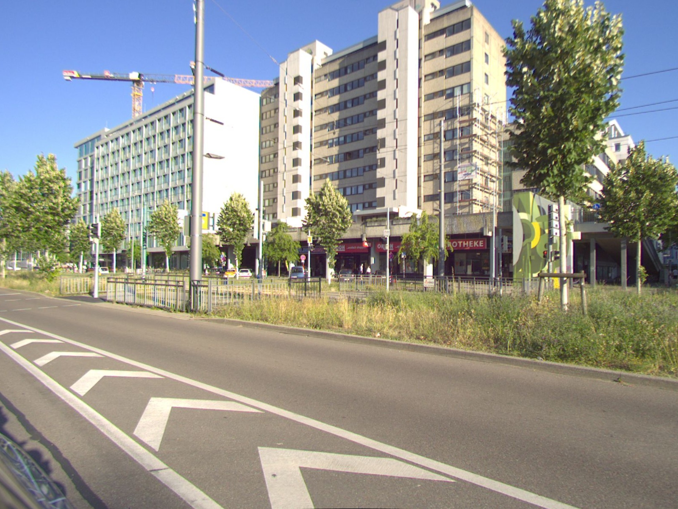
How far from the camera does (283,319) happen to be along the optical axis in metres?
9.88

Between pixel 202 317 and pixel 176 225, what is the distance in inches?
1385

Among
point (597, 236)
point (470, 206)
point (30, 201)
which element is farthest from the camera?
point (470, 206)

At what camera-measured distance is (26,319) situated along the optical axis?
1222 cm

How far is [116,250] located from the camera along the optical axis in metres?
46.7

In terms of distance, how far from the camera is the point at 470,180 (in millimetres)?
53492

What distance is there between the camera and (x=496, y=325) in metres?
7.81

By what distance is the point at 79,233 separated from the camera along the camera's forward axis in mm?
53024

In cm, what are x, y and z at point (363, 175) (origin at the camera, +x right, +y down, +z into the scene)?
(392, -1180, 6521)

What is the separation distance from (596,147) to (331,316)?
589cm

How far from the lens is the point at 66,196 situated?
2514 centimetres

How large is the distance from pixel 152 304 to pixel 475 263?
41707mm

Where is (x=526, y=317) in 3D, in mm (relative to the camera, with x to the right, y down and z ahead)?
(3341, 1099, 7398)

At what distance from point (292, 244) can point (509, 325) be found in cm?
4367

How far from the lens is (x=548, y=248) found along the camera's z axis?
35.5 meters

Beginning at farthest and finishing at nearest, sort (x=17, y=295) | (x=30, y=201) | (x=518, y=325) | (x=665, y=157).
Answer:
1. (x=30, y=201)
2. (x=17, y=295)
3. (x=665, y=157)
4. (x=518, y=325)

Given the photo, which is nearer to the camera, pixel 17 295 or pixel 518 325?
pixel 518 325

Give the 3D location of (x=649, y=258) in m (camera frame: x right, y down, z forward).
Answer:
(34.25, 0.48, 45.09)

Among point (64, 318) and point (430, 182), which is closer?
point (64, 318)

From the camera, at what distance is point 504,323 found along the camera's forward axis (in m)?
7.48

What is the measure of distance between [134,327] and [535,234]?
112ft

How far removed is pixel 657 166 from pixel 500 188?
145ft

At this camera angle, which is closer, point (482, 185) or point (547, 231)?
point (547, 231)
